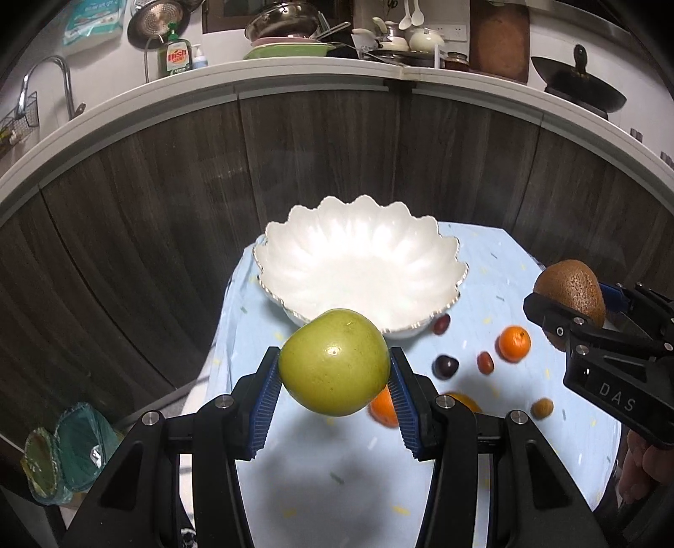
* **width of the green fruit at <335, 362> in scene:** 4 centimeters
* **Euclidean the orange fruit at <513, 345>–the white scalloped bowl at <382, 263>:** 24 centimeters
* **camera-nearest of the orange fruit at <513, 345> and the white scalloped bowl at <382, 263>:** the orange fruit
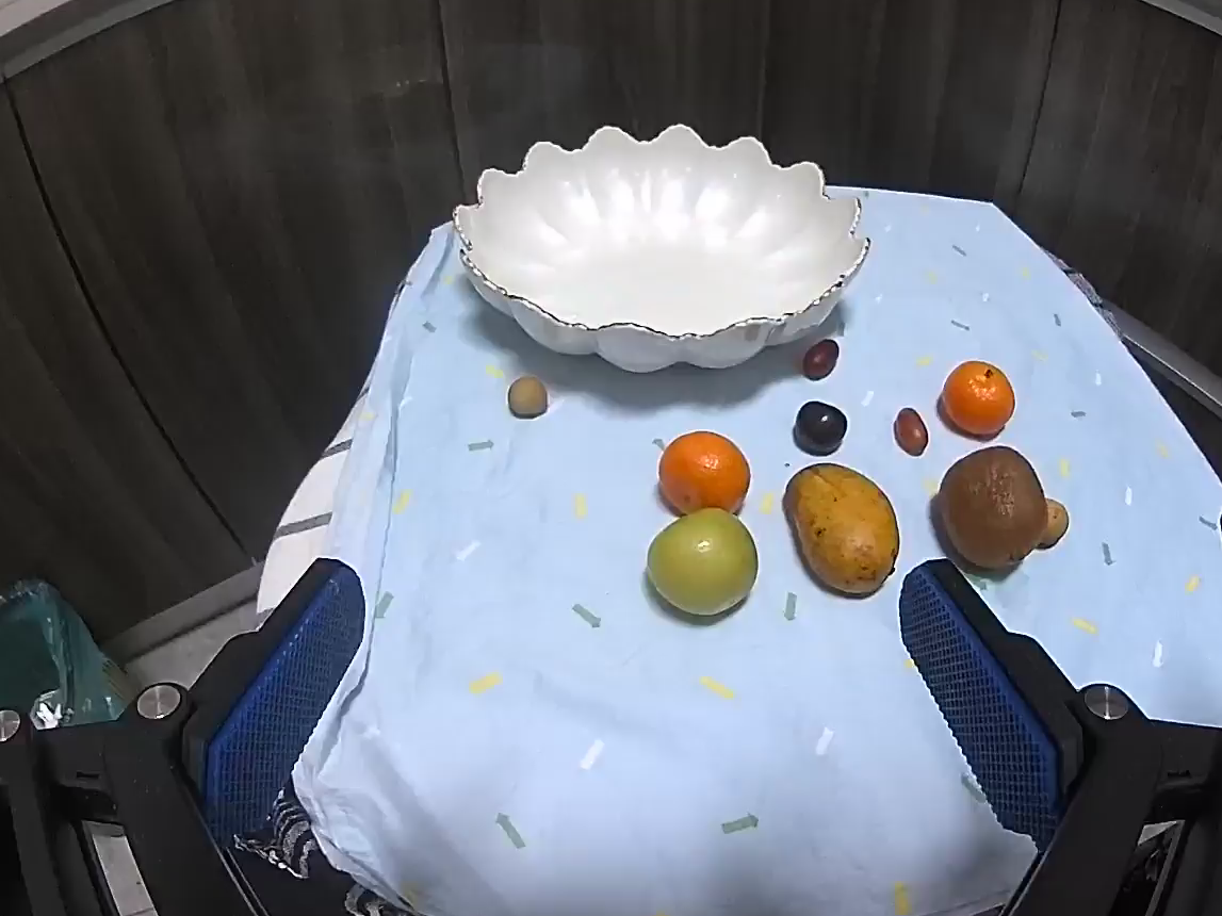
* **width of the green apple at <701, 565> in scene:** 5 centimeters
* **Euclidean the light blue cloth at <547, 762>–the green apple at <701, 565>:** 10 centimeters
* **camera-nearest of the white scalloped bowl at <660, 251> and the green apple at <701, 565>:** the green apple
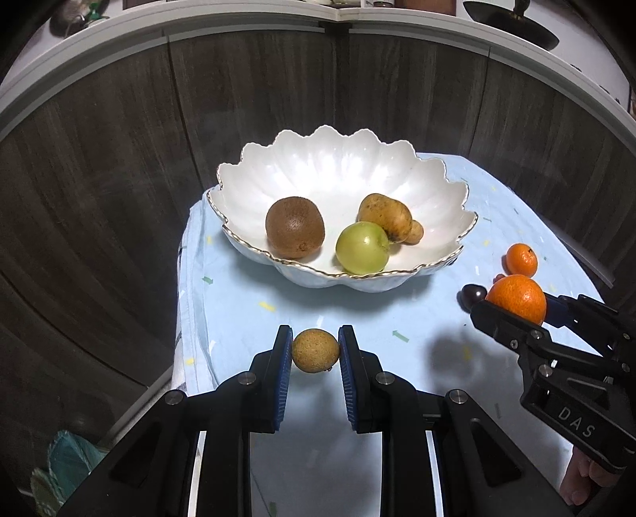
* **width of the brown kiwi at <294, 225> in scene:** 5 centimeters
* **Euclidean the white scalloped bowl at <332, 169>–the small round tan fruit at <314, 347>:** 30 centimeters
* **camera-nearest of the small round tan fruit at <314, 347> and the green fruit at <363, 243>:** the small round tan fruit
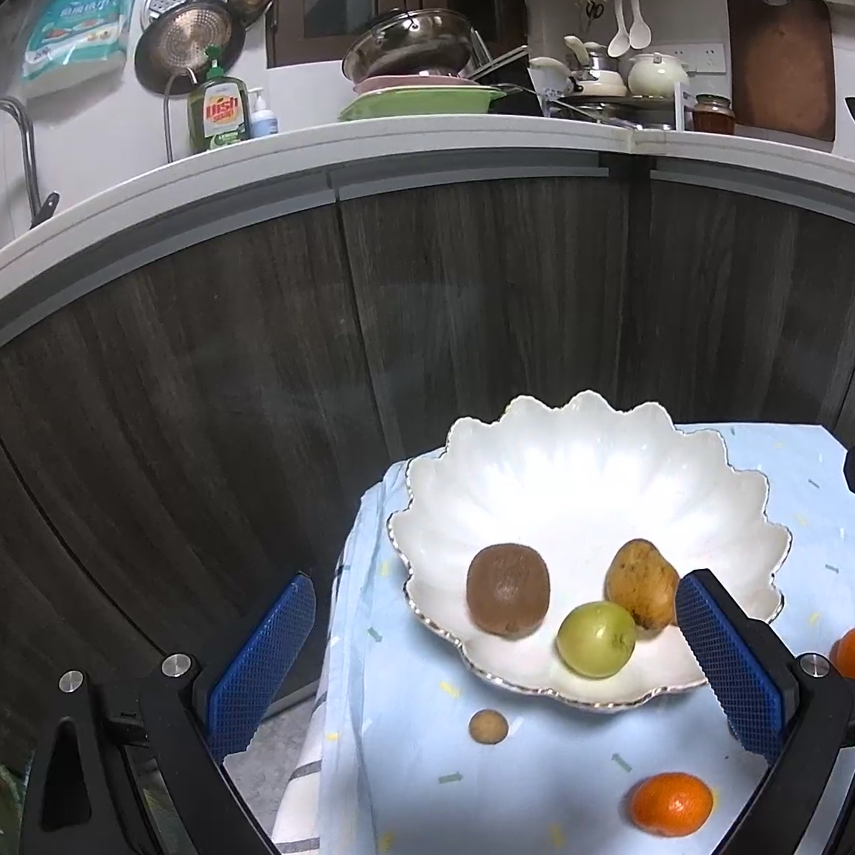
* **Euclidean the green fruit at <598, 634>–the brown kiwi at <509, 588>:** 6 centimeters
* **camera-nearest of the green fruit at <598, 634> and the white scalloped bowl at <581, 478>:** the green fruit
